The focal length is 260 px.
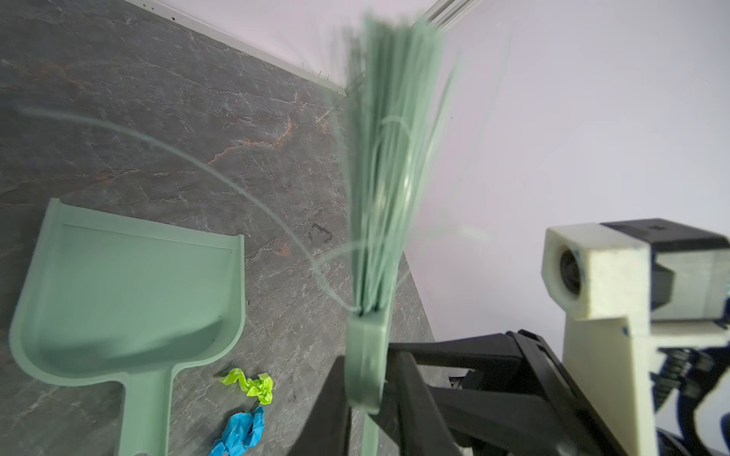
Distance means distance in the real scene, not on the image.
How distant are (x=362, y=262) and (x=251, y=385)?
254 mm

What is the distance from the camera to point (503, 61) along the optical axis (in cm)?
49.3

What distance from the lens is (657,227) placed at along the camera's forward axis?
99 mm

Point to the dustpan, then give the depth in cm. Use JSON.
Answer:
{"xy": [130, 284], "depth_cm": 21.8}

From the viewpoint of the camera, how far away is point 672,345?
91mm

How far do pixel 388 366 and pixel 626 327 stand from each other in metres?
0.095

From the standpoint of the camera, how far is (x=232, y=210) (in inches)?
12.13

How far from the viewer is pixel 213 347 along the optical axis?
24.4cm

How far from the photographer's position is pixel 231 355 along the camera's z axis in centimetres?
25.9

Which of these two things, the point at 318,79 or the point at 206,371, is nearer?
the point at 206,371

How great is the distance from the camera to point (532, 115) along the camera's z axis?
484 millimetres

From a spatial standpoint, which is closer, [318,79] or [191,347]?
[191,347]

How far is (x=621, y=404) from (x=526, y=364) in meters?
0.038

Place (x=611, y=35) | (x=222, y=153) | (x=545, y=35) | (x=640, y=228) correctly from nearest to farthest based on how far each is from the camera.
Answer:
1. (x=640, y=228)
2. (x=222, y=153)
3. (x=611, y=35)
4. (x=545, y=35)

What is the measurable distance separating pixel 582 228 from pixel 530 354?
0.239 feet

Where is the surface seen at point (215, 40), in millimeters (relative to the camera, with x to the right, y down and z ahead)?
(-222, -248, 367)

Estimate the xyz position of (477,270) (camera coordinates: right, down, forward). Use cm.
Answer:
(24.1, 9.6, 57.5)

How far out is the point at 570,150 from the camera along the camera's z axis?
0.461 meters
